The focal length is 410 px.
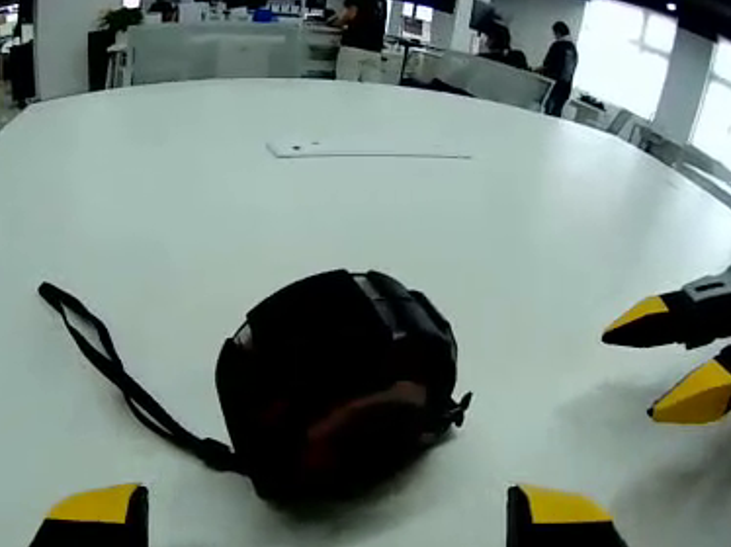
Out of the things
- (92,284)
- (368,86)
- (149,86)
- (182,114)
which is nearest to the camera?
(92,284)

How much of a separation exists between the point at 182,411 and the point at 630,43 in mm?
6738

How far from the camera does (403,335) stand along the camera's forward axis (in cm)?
12.1

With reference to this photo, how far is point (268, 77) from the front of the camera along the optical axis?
987 millimetres

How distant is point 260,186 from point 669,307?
352mm

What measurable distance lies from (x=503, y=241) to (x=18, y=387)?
1.281 feet

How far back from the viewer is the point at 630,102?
15.168 ft

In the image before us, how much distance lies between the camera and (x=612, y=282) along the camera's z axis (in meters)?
0.356

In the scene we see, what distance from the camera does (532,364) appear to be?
9.42 inches

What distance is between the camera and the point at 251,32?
932 mm

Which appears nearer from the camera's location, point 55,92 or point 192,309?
point 192,309

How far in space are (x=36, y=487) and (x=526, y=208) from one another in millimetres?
510

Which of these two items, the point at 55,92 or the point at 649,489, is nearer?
the point at 649,489

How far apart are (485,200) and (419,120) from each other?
14.34 inches

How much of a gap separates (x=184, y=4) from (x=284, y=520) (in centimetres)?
561.5

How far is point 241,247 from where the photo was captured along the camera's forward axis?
29.2cm

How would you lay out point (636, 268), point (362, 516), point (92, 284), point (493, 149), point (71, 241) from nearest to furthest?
point (362, 516), point (92, 284), point (71, 241), point (636, 268), point (493, 149)

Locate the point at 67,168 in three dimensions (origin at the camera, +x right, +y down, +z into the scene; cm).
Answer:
(-34.0, -12.9, 37.6)

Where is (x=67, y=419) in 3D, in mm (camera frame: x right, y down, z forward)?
(-141, 67, 149)

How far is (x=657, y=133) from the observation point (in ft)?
13.903

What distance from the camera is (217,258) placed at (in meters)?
0.275

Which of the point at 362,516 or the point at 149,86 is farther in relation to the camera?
the point at 149,86

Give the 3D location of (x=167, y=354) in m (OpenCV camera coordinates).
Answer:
(-0.104, 0.042, 0.197)
